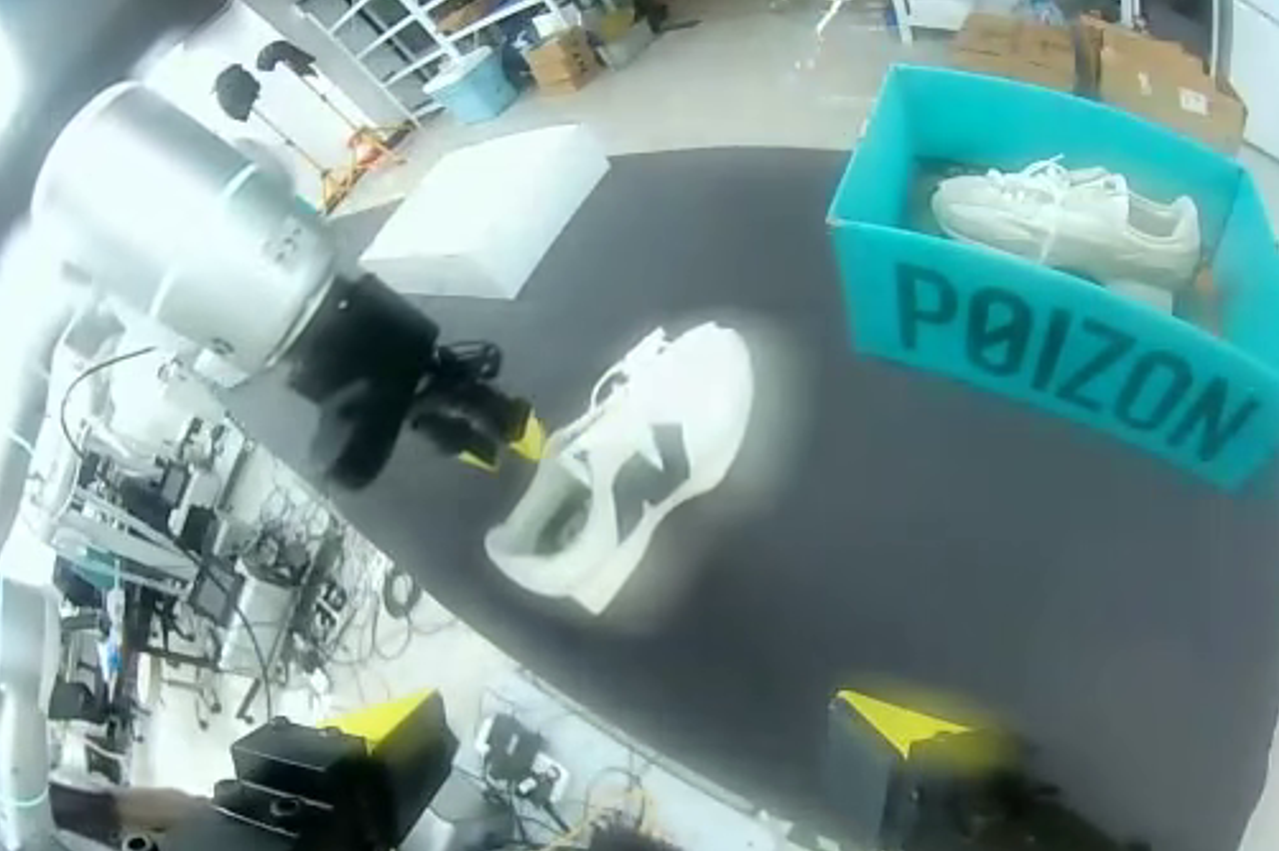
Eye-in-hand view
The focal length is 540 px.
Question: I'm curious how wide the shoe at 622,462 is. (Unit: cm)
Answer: 11.2 cm

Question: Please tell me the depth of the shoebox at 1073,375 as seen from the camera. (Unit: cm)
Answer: Its depth is about 30.2 cm.

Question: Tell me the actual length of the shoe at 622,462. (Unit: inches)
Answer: Somewhere around 11.4 in.

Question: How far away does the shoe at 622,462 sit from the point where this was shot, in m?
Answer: Its depth is about 0.420 m.

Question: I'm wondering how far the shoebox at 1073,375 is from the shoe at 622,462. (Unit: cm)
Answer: Around 36.7 cm.

